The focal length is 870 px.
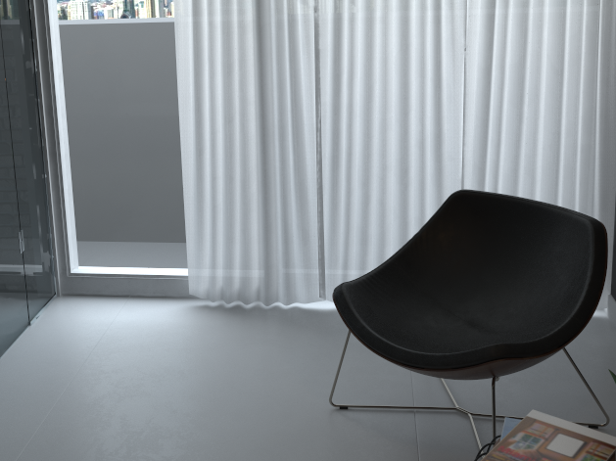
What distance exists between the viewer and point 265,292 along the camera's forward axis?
13.0ft

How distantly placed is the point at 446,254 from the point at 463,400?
52 cm

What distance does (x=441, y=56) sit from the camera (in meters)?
3.58

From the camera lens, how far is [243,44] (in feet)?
11.9

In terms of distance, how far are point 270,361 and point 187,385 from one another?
0.36 meters

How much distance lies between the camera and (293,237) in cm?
392

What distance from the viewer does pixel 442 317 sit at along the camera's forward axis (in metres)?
3.14

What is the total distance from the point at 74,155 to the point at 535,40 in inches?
82.9

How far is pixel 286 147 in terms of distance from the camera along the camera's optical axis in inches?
149

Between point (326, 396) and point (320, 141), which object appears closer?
point (326, 396)

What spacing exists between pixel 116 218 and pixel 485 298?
1802mm

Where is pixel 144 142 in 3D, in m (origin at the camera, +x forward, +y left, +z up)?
(3.94, 0.76, 0.41)

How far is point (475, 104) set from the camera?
12.1 ft

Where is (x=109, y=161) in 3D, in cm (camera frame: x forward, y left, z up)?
(398, 93, 32)

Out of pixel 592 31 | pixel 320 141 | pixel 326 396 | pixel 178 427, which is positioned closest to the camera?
pixel 178 427

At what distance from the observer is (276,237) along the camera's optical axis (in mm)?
3931

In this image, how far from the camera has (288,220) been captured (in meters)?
3.88

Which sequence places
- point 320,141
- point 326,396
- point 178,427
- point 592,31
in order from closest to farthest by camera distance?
point 178,427 < point 326,396 < point 592,31 < point 320,141

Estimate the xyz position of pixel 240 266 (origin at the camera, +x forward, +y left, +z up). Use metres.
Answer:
(3.98, 0.31, -0.16)

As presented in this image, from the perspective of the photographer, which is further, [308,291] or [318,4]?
[308,291]

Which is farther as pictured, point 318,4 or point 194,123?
point 194,123

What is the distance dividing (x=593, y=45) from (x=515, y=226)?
879 millimetres

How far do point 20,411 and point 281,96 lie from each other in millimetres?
1639
